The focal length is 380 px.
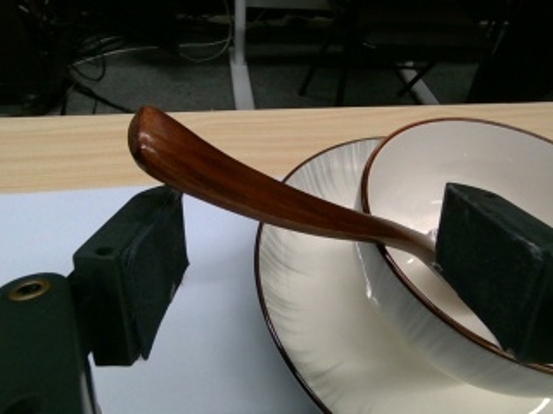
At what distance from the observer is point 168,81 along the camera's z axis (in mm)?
1452

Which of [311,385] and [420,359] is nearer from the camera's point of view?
[311,385]

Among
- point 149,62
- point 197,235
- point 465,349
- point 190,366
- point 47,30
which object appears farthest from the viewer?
point 149,62

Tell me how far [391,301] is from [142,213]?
8.1cm

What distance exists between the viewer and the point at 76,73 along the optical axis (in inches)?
56.07

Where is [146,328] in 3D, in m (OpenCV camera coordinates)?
(-0.026, 0.024, 0.074)

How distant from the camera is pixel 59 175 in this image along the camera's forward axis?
0.835 feet

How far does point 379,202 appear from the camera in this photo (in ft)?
0.520

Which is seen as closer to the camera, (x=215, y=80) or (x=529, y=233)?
(x=529, y=233)

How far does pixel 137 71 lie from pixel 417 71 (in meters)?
1.115

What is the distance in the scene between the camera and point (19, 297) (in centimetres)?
6.3

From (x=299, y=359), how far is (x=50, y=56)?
1.459m

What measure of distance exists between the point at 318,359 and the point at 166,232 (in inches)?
3.85

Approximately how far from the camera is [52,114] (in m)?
1.238

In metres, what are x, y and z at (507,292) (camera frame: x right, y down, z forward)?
(0.049, 0.018, 0.078)

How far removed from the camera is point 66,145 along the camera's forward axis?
274 millimetres

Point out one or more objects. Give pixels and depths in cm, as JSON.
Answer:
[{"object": "bowl", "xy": [524, 163], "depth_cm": 16.7}, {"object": "wooden spoon", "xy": [266, 195], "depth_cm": 8.6}]

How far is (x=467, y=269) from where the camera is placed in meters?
0.092
